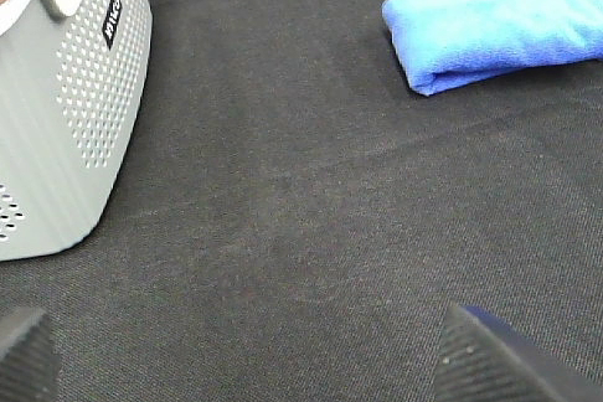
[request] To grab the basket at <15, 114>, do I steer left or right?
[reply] left
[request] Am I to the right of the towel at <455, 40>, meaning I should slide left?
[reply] no
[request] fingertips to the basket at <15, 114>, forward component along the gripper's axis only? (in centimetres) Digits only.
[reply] 25.2
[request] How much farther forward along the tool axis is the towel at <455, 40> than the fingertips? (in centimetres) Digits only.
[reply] 39.9
